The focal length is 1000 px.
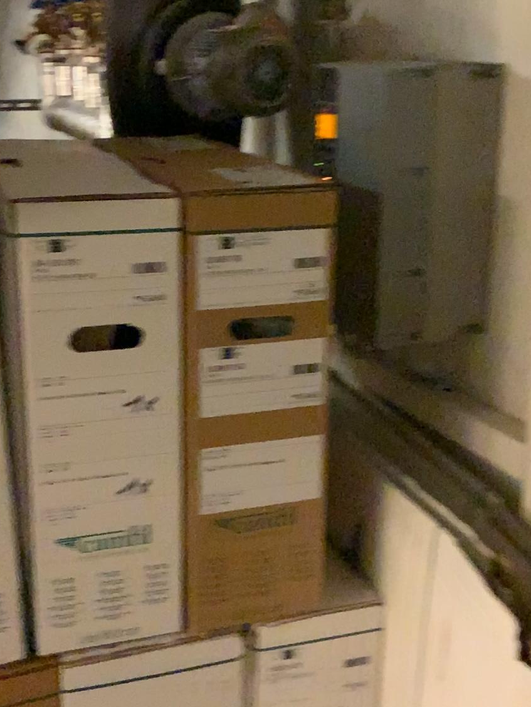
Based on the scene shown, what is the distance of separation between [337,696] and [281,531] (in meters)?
0.29

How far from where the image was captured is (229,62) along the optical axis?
1.71 m

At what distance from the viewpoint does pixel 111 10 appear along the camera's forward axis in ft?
9.49

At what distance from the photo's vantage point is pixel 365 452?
1.57 meters

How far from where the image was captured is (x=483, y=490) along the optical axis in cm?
155

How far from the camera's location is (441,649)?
4.22ft

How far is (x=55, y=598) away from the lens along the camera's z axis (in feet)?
4.39

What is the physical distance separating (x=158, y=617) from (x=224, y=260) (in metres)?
0.51

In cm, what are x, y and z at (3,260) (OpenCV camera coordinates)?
(-31, -11, 117)

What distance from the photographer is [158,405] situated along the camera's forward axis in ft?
4.27

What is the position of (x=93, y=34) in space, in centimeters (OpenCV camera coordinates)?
(-50, -93, 290)

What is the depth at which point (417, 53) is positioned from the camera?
1650mm

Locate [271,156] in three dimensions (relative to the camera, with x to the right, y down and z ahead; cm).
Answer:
(1, -35, 174)

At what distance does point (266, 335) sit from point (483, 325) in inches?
16.0

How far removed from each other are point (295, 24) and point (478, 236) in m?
0.51

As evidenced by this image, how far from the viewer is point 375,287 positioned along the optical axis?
1548 millimetres
